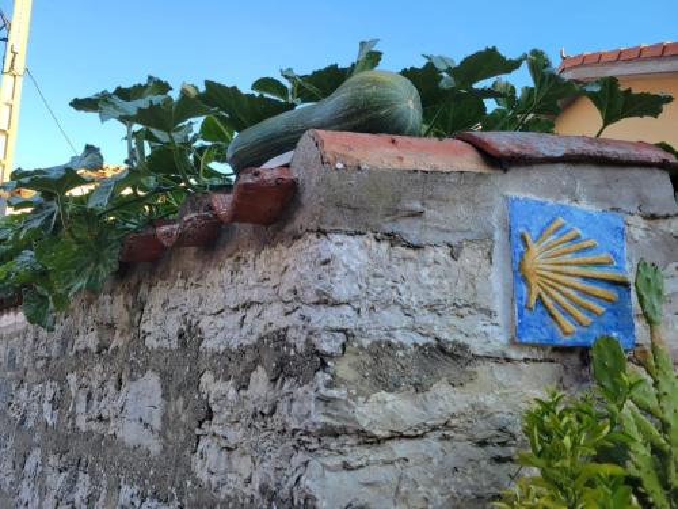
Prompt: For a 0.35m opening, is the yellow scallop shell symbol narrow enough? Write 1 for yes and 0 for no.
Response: 1

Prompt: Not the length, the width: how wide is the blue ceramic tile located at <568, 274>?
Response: 0.20m

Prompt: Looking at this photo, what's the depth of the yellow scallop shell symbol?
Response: 1.72m

